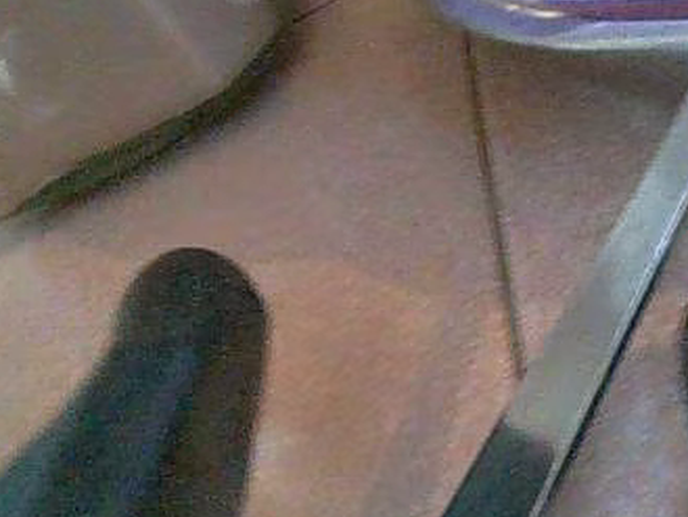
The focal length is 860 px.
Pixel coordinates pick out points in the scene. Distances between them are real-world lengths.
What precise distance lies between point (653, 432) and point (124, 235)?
0.502ft

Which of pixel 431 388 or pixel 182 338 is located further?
pixel 431 388

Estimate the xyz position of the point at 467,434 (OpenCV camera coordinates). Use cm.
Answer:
(1.8, 2.6, 12.2)

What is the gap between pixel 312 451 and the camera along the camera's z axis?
13.7cm

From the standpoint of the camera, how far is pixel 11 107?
0.699 feet

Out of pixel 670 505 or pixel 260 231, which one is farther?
pixel 260 231

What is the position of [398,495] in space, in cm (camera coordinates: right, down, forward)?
(0.8, 3.5, 12.2)

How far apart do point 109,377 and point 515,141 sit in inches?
3.94

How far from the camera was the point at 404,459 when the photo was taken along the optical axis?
0.126 metres

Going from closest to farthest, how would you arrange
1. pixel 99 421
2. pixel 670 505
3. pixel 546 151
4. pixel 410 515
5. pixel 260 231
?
pixel 99 421 < pixel 670 505 < pixel 410 515 < pixel 546 151 < pixel 260 231

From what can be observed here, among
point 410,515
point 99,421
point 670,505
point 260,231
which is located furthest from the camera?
point 260,231

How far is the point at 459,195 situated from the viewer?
158 mm

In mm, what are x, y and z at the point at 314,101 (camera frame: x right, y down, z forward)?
(-7, -38, 210)

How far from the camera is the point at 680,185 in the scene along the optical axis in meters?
0.099

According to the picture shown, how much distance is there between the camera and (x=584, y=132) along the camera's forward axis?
0.483ft

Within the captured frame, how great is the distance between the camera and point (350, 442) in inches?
5.28

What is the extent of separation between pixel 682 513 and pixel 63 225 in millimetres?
194

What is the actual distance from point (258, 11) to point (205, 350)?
143 millimetres

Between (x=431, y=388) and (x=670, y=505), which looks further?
(x=431, y=388)

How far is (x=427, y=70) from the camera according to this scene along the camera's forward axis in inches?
7.48

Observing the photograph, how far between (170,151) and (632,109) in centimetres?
13.5

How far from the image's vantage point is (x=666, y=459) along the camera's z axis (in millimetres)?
101

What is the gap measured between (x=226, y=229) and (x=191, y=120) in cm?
3.9
